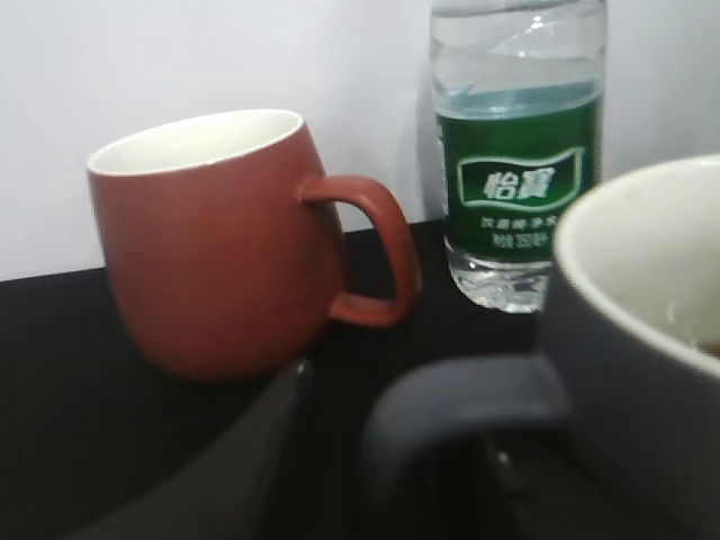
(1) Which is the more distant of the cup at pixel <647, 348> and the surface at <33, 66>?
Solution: I think the surface at <33, 66>.
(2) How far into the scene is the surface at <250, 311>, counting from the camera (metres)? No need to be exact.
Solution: 0.19 m.
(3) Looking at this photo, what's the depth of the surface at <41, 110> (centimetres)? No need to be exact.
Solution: The depth is 28 cm.
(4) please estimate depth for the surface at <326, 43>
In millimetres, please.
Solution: I'd say 269 mm.
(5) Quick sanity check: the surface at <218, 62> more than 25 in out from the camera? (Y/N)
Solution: N
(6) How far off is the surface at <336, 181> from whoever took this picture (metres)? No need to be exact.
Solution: Looks like 0.19 m.
